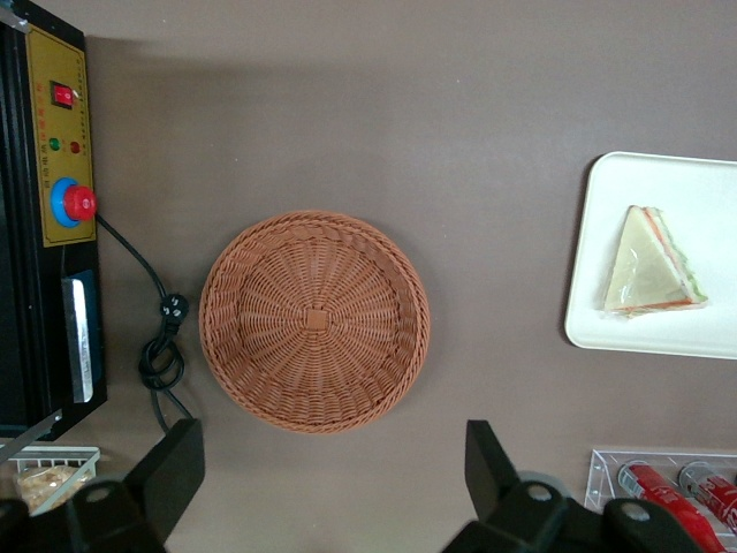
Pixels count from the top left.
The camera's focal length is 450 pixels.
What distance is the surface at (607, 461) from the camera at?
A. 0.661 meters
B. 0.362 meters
A. 0.661 meters

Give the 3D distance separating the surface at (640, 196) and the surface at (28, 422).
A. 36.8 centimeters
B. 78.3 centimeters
B. 78.3 centimeters

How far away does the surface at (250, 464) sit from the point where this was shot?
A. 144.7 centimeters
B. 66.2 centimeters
B. 66.2 centimeters

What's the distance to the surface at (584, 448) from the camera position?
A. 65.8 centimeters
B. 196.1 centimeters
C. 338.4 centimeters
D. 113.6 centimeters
A. 65.8 centimeters

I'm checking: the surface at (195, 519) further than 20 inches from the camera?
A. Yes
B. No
A. Yes

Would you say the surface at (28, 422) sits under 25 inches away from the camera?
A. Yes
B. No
A. Yes

